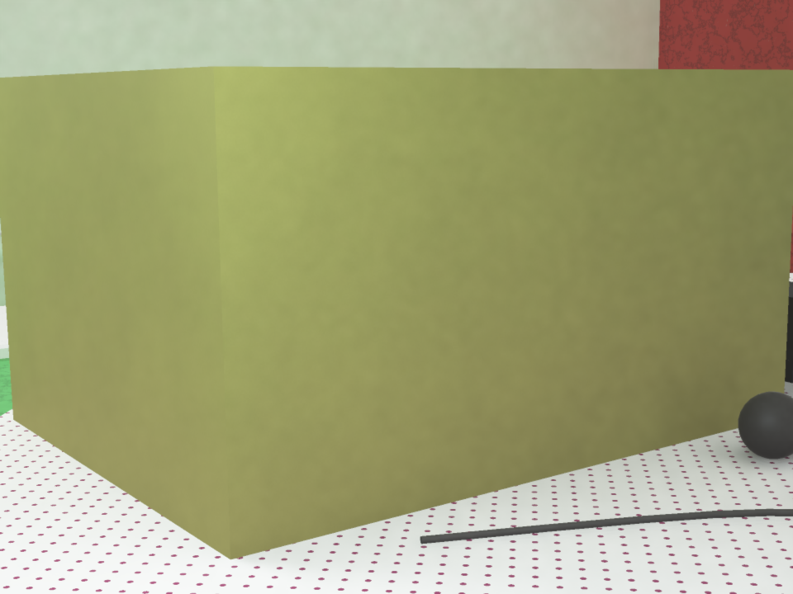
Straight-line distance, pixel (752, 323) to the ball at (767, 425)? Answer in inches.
About 3.7 in, straight-line.
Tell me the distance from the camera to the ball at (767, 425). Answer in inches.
Maybe 26.2 in.
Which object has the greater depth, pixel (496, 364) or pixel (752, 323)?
Probably pixel (752, 323).
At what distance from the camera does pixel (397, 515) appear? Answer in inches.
Estimated at 23.5 in.
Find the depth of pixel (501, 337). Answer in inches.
Roughly 24.5 in.
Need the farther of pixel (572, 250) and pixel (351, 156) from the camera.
It's pixel (572, 250).
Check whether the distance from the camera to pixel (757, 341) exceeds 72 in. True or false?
False
